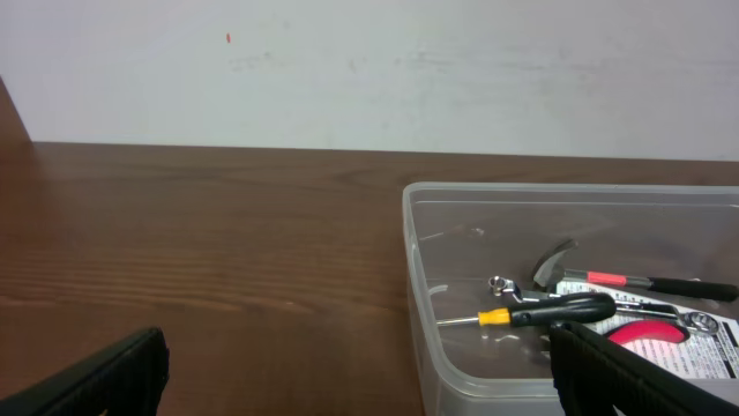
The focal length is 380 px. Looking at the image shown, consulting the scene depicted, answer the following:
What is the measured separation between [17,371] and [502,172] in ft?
1.839

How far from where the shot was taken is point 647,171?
1.909ft

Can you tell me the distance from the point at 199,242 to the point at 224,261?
47mm

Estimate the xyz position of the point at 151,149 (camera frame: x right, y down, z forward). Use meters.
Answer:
(-0.354, -0.094, 0.598)

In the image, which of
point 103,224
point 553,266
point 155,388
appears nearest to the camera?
point 155,388

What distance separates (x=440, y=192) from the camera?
292 millimetres

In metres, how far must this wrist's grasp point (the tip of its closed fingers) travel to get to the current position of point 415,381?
0.195

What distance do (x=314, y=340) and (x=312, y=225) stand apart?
16.1 centimetres

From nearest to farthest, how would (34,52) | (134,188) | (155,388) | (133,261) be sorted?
(155,388)
(133,261)
(134,188)
(34,52)

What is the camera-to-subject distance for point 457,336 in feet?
0.972

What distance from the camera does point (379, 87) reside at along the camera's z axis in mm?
557

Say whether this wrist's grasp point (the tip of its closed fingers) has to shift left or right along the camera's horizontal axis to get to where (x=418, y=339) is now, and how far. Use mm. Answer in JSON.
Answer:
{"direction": "right", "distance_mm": 30}

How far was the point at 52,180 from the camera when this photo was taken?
497 millimetres

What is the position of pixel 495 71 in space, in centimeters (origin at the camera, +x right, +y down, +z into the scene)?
(18.0, -20.0, 54.5)

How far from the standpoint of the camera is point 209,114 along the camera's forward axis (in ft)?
1.904

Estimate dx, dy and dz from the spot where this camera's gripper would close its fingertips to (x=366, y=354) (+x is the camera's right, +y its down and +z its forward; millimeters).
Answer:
(-4, 77, 189)

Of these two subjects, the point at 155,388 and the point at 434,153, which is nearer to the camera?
the point at 155,388

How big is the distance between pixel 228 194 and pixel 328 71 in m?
0.227

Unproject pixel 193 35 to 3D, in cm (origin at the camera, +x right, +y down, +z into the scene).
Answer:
(-24.9, -24.1, 51.8)

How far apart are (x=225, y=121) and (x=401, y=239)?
359 mm

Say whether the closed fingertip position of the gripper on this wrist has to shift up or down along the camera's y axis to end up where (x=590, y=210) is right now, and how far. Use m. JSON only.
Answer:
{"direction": "up", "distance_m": 0.032}

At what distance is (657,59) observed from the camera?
53.8cm

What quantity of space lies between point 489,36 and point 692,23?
0.918ft

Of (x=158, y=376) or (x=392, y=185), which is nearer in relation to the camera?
(x=158, y=376)

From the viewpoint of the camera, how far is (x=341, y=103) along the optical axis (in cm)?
57.0

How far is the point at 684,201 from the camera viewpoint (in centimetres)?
32.1

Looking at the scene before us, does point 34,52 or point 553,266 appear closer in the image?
point 553,266
